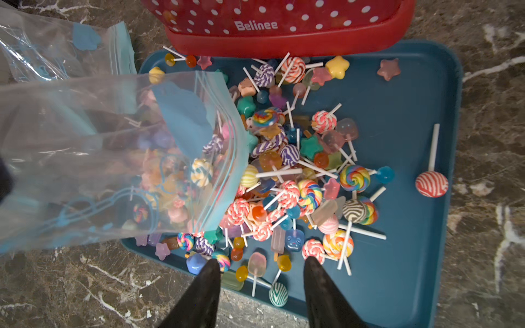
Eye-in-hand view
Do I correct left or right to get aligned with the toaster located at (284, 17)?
Right.
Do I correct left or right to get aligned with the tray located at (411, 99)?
Right.
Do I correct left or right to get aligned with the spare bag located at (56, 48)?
Left.
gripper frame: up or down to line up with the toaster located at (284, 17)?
Up.
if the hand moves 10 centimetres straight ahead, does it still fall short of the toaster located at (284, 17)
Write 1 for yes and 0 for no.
1
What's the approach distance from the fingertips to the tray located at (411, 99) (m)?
0.125 metres.
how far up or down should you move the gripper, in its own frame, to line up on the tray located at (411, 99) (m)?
0.060 metres up.
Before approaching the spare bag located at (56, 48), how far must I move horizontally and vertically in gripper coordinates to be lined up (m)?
0.254 metres left, 0.104 metres up.
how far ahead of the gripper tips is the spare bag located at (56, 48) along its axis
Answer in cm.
19.6 centimetres.
